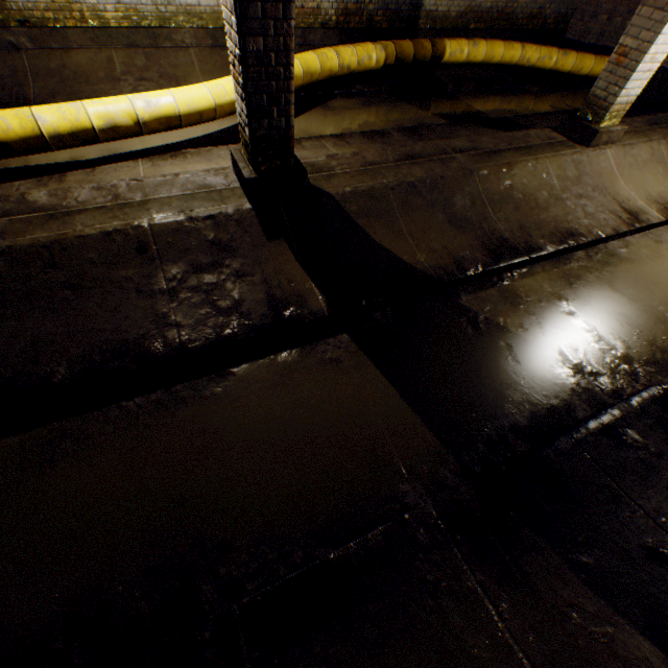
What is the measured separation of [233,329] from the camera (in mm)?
2826

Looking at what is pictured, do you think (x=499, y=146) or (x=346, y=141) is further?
(x=346, y=141)

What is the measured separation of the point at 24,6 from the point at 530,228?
7.99 metres

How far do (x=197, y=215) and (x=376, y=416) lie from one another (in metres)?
2.45

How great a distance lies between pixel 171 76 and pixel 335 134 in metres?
3.07

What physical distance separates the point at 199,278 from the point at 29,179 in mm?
2688

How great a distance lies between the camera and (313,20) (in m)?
6.54

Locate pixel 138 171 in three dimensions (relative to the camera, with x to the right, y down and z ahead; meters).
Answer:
(-2.36, -1.96, 4.04)

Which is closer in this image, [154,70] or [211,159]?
[211,159]

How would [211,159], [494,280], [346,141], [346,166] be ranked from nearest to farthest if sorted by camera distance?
[494,280] < [346,166] < [211,159] < [346,141]

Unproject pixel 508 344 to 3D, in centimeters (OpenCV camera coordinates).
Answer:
(165, 10, 316)

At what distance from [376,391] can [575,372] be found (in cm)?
188

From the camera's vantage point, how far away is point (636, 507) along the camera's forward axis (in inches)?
86.5

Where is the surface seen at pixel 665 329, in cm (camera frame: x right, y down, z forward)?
(345, -5, 347)

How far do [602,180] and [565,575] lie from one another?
206 inches

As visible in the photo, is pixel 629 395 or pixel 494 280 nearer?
pixel 629 395

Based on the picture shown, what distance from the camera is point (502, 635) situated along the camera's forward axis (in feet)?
5.70

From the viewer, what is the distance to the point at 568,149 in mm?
4797

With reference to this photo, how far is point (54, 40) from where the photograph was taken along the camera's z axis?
532 cm

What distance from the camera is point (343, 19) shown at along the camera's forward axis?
673 cm

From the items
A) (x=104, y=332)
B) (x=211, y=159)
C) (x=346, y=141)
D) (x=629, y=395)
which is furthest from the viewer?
(x=346, y=141)

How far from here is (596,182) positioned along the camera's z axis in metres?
4.74

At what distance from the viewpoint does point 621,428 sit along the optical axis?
8.50 ft
